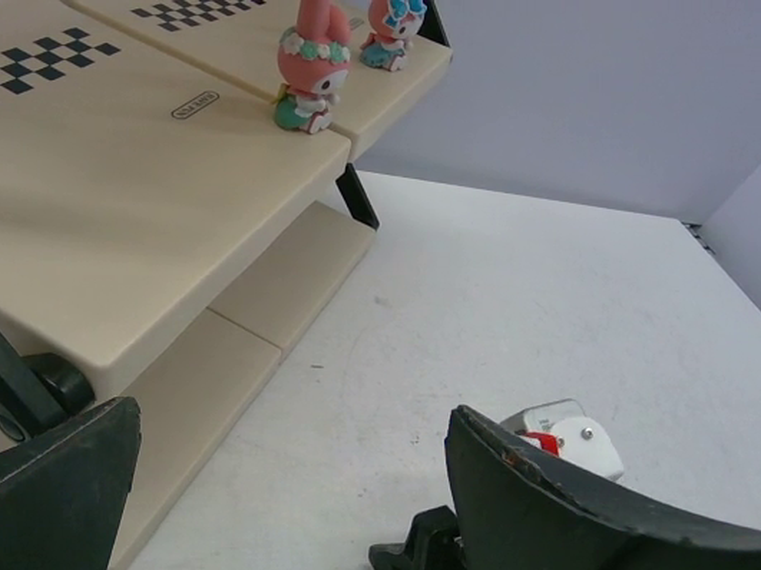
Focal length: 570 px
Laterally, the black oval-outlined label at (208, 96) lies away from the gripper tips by six centimetres left.
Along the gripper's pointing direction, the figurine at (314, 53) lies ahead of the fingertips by twenty-three centimetres.
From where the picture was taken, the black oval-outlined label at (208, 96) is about thirty-four centimetres away.
